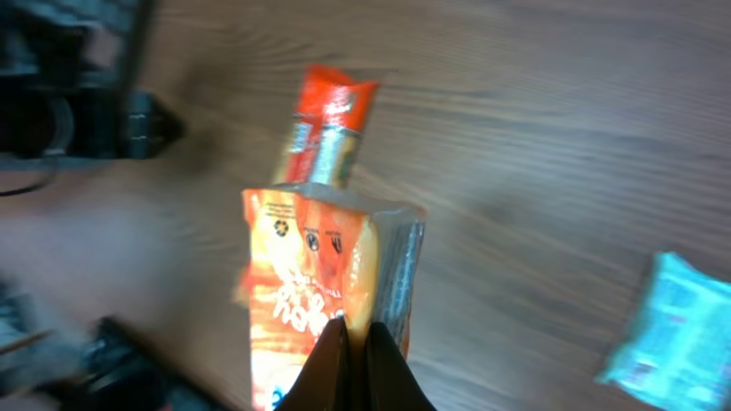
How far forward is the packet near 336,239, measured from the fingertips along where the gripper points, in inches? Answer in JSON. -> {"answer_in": 0.5}
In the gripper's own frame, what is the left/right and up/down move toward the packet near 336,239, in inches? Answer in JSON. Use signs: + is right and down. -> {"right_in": -0.3, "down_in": -0.9}
